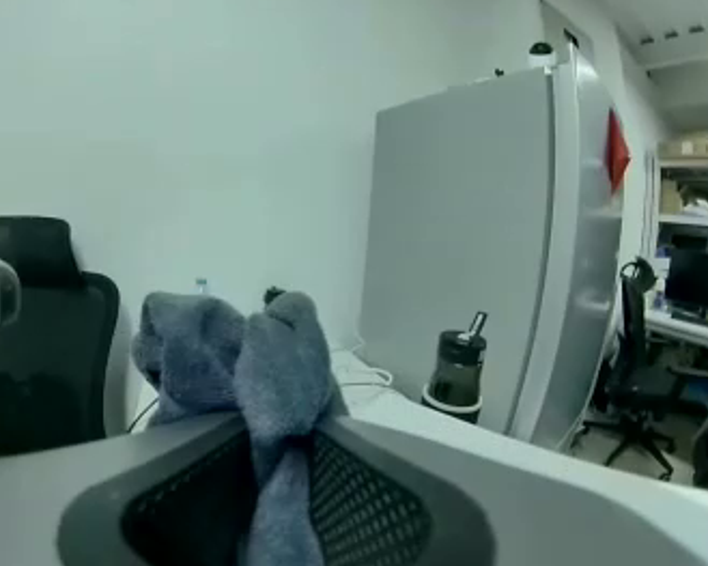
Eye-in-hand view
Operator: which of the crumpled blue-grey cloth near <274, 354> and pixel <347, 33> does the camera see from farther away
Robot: Probably pixel <347, 33>.
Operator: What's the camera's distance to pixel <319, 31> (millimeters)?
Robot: That's 836 millimeters.
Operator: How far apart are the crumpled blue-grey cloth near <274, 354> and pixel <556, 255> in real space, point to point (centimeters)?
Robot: Close to 59.7 centimeters.
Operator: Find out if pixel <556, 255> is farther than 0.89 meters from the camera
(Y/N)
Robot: N
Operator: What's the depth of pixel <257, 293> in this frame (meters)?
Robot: Roughly 0.923 meters from the viewpoint.
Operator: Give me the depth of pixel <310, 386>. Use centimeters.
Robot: That's 10.1 centimeters.
